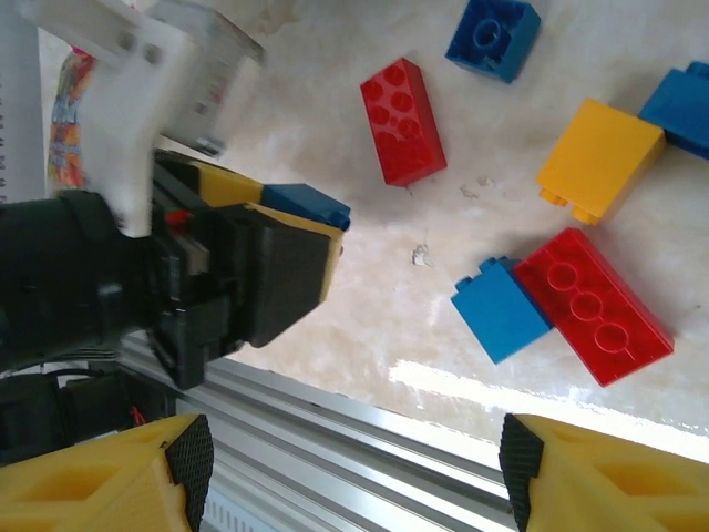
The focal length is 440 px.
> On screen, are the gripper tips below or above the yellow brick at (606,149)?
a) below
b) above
a
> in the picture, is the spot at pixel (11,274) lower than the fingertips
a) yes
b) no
b
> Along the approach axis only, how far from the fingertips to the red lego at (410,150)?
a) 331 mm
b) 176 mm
b
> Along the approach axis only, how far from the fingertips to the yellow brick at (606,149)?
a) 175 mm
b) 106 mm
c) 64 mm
b
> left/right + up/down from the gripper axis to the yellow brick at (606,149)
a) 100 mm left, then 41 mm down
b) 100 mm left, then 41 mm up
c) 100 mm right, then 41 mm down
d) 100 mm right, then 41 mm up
d
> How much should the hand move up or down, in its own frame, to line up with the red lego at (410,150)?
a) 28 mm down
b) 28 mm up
b
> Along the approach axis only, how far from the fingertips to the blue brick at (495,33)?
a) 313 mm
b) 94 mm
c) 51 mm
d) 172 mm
d
